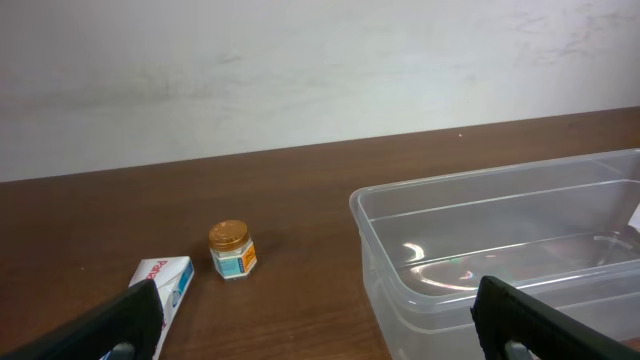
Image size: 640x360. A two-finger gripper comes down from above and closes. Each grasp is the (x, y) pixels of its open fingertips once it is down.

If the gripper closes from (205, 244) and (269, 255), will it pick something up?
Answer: Yes

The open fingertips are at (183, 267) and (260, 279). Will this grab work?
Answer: No

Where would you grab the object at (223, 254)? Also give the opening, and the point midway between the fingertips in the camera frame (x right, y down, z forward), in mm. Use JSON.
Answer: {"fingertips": [[202, 263], [263, 245]], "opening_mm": 63, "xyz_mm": [-91, 76, 336]}

